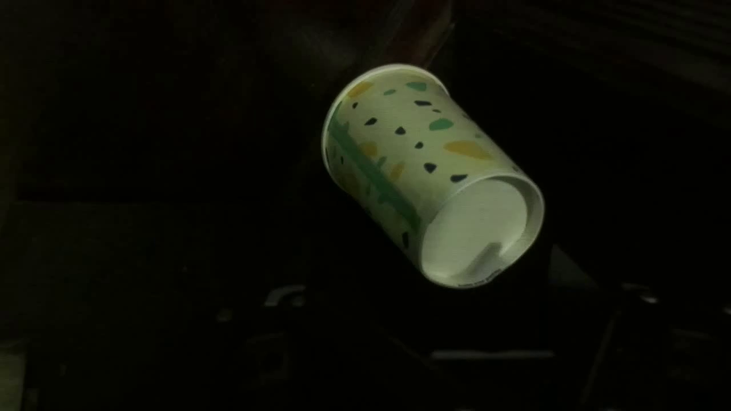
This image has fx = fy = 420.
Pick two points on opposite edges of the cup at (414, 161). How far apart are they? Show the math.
Physical span ~ 12.5 cm
Opposite edges: (346, 87), (510, 264)
Span in the image = sqrt((510 - 346)**2 + (264 - 87)**2) = 241 px
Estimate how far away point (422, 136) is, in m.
0.187
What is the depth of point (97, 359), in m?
0.146
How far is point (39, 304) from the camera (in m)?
0.157
